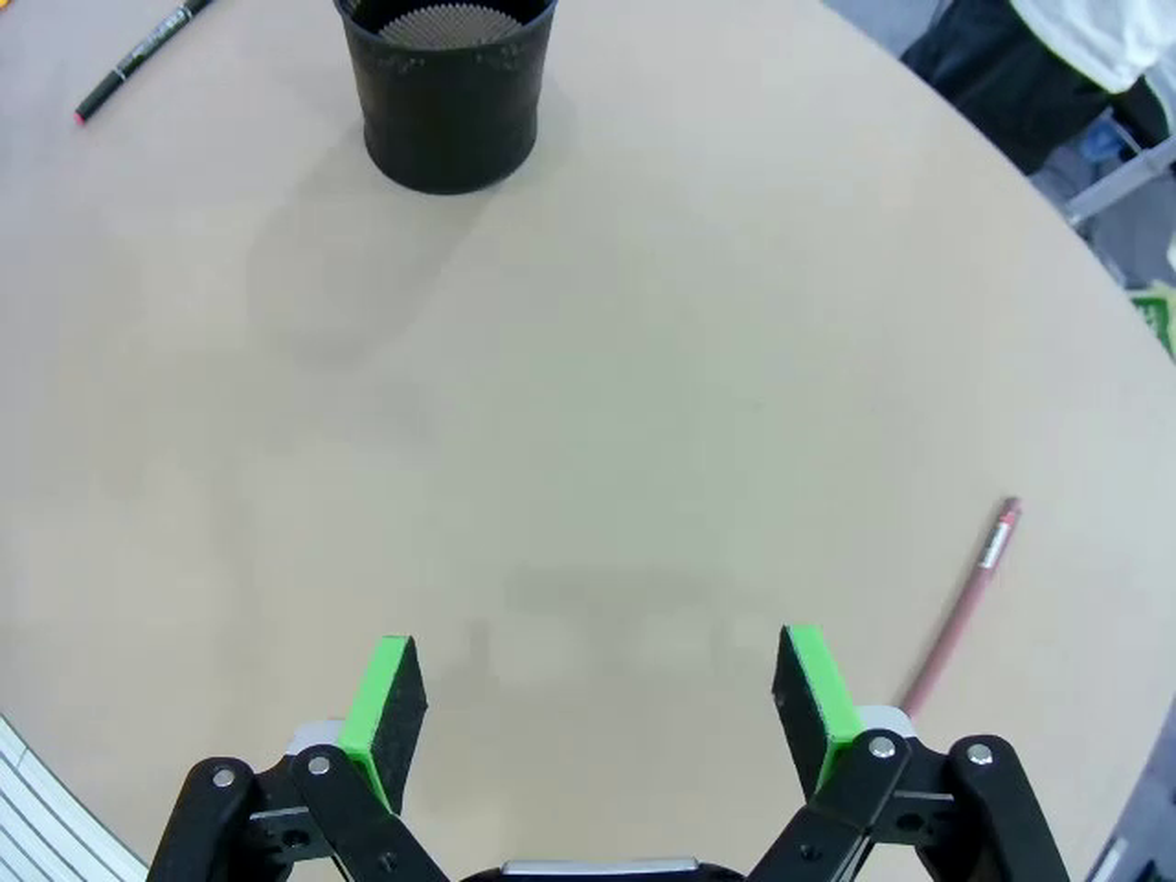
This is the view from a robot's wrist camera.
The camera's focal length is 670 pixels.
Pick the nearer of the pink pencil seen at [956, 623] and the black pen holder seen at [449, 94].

The black pen holder

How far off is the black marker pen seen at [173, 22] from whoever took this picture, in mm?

About 262 mm

